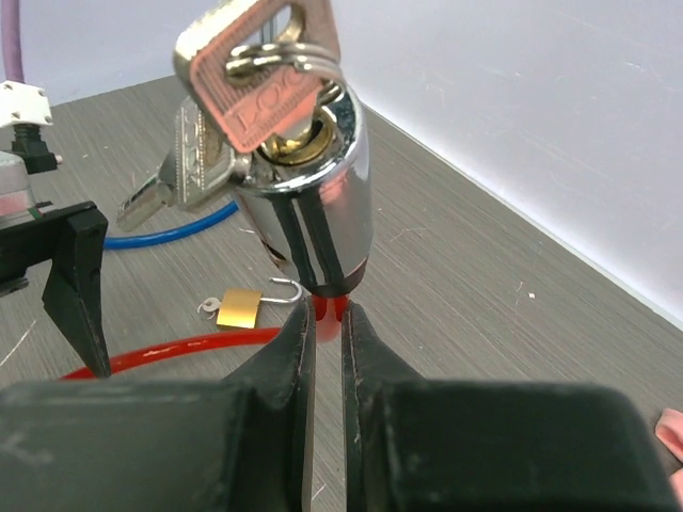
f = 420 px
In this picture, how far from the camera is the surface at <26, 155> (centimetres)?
19.4 cm.
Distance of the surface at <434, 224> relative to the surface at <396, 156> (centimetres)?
15.4 cm.
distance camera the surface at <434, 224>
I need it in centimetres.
56.8 cm.
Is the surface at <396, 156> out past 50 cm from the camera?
Yes.
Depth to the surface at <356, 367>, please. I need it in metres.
0.087 m.
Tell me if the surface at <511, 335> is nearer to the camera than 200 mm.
No.
